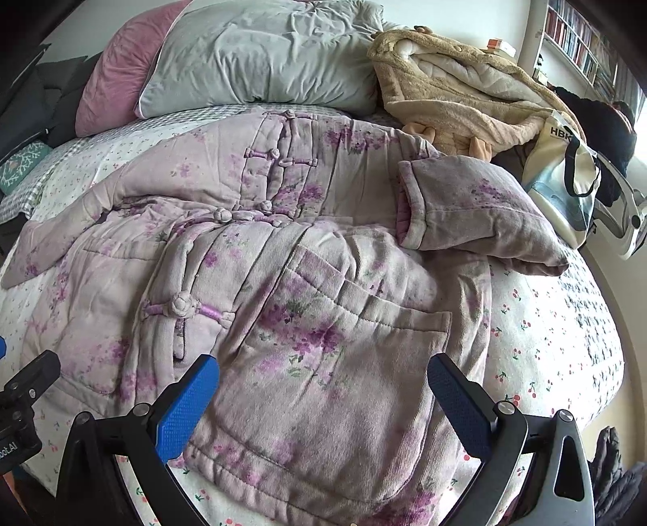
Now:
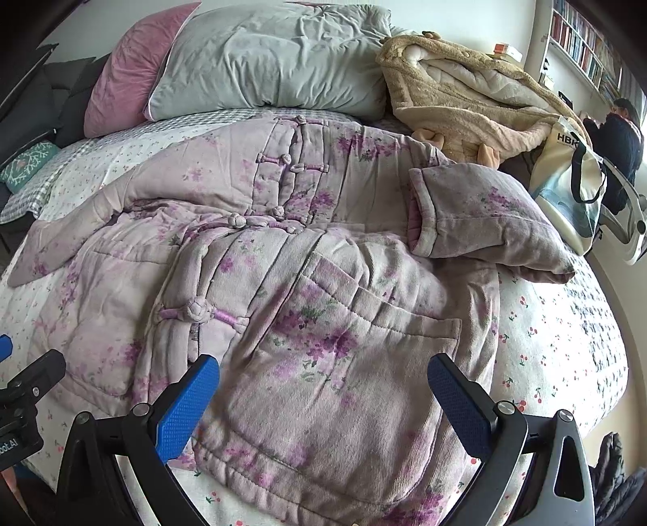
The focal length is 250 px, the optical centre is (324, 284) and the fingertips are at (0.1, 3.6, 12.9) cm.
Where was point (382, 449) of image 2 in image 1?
[370, 446]
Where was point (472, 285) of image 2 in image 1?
[463, 277]
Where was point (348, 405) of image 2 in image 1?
[335, 400]
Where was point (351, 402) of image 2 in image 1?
[338, 398]
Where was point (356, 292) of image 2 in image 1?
[342, 285]
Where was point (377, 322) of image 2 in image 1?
[365, 315]
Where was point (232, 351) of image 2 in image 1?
[218, 347]
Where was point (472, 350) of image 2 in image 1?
[463, 343]
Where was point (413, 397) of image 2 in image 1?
[402, 393]
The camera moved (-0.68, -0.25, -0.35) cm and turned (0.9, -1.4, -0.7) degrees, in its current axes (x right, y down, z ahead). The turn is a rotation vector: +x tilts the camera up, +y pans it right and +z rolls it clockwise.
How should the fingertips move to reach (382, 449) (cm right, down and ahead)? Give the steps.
Same point in image 1: (370, 446)
Lens distortion: too large to triangulate
Estimated depth ≈ 14.6 cm
Right of the camera ≈ 4.1 cm
Down from the camera ≈ 11.8 cm
Offset = (right, down, depth) − fingertips = (4.1, 11.8, 14.6) − (0.1, 3.6, 12.9) = (4.0, 8.2, 1.7) cm
Is that point where the fingertips would close? no
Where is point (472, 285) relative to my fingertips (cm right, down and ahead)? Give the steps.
Same point in image 1: (463, 277)
Lens distortion: too large to triangulate
Estimated depth ≈ 22.7 cm
Right of the camera ≈ 15.4 cm
Down from the camera ≈ 0.1 cm
Offset = (right, down, depth) − fingertips = (15.4, 0.1, 22.7) − (0.1, 3.6, 12.9) = (15.3, -3.5, 9.8) cm
Is that point where the fingertips would close? no
